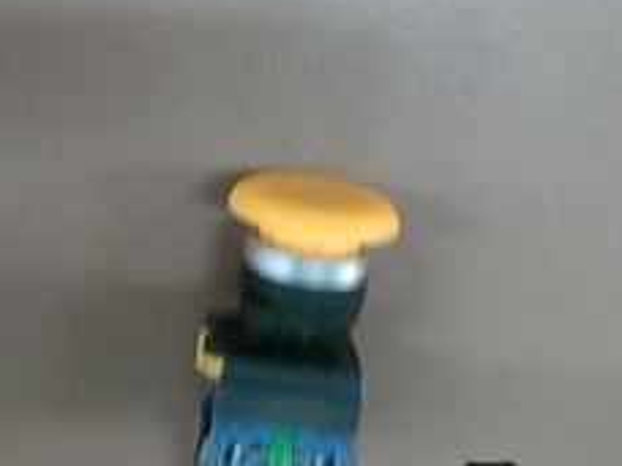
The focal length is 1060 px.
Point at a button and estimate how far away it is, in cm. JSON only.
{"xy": [293, 355], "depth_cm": 23.9}
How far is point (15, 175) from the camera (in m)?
0.26
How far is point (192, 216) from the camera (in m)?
0.26
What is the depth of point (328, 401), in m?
0.23
